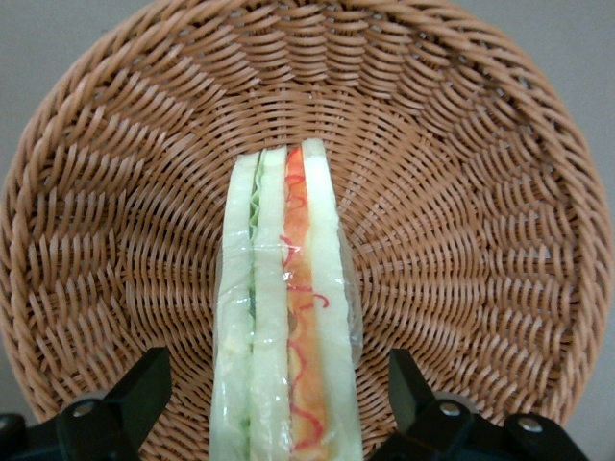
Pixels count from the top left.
The axial distance from the jaws to the basket located at (461,192) is 5.9 cm.
Distance from the fingertips to the sandwich located at (285,317): 4.0 cm.
In the left-right direction, the basket located at (461,192) is displaced from the claw by 9.9 cm right.
For the jaws to point directly at the basket located at (461,192), the camera frame direction is up.
